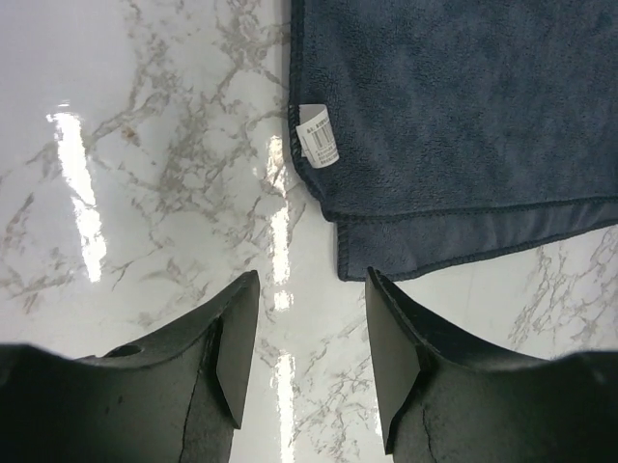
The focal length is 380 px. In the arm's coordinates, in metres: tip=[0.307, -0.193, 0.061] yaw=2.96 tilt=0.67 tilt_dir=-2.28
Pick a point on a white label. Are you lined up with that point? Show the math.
White label: pixel (314, 132)
Where the gripper would land if lowered straight down: (273, 239)
Offset right in the image ≈ 0.016 m
Offset up in the image ≈ 0.055 m
Image right, in the arm's axes = (cos(yaw), sin(yaw)) = (cos(2.96), sin(2.96)) = (-0.984, 0.181)
Image up, in the arm's axes = (-sin(yaw), cos(yaw)) = (-0.181, -0.984)
Move = offset right · image right + offset up · image up = 0.016 · (-0.984, 0.181) + 0.055 · (-0.181, -0.984) = (-0.026, -0.051) m
New position = tip + move = (0.307, -0.193) + (-0.026, -0.051) = (0.281, -0.244) m
Length of the move = √((-0.026)² + (-0.051)²) = 0.057 m
Lined up (within 0.02 m)? 0.057 ≥ 0.02, so no
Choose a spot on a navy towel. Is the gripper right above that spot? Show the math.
Navy towel: pixel (473, 110)
Where the gripper would land if lowered straight down: (273, 239)
Offset right in the image ≈ 0.113 m
Offset up in the image ≈ 0.064 m
Image right, in the arm's axes = (cos(yaw), sin(yaw)) = (cos(2.96), sin(2.96)) = (-0.984, 0.181)
Image up, in the arm's axes = (-sin(yaw), cos(yaw)) = (-0.181, -0.984)
Move = offset right · image right + offset up · image up = 0.113 · (-0.984, 0.181) + 0.064 · (-0.181, -0.984) = (-0.123, -0.043) m
New position = tip + move = (0.307, -0.193) + (-0.123, -0.043) = (0.184, -0.236) m
Length of the move = √((-0.123)² + (-0.043)²) = 0.130 m
Lined up (within 0.02 m)? 0.130 ≥ 0.02, so no
